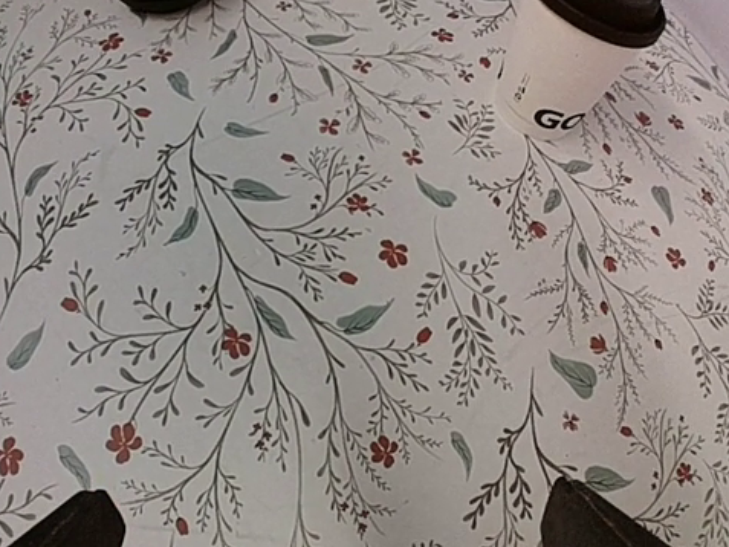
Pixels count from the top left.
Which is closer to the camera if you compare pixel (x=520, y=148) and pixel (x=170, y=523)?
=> Pixel (x=170, y=523).
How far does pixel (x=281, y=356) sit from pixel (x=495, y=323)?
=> 0.114 m.
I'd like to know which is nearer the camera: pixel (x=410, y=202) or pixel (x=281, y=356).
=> Pixel (x=281, y=356).
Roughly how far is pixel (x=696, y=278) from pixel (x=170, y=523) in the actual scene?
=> 0.349 m.
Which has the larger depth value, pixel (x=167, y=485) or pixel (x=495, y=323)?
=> Pixel (x=495, y=323).
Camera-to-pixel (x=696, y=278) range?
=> 0.311 m.
